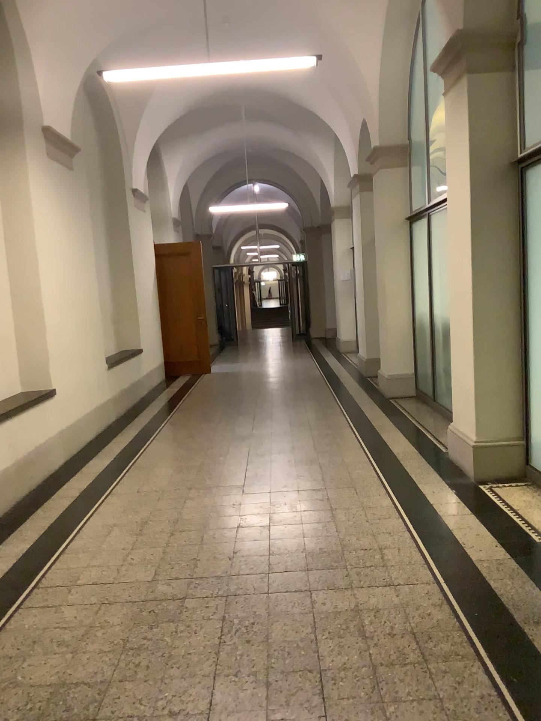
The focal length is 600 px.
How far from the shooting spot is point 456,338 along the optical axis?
4.44m

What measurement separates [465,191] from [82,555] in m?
3.39

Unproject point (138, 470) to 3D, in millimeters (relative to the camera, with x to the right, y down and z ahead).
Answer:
(-1102, 925, 4941)

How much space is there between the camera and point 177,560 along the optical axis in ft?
10.7

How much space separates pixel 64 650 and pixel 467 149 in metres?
3.77

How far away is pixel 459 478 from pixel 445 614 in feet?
6.16

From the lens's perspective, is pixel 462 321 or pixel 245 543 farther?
pixel 462 321

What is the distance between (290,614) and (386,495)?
1.54 m

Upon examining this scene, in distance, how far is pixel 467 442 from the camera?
4.25 metres

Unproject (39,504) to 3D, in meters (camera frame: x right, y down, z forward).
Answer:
(-1.63, 1.02, 4.20)

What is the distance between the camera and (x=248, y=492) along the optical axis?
168 inches

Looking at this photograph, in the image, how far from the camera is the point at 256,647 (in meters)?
2.43

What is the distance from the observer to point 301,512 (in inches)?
151

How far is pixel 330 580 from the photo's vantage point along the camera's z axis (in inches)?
116

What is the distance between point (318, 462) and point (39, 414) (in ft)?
7.45

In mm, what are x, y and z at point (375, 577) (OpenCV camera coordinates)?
(506, 1075, 2938)

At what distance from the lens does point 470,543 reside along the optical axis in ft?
10.6

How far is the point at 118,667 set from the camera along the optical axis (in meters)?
2.36

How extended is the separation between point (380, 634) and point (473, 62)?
141 inches
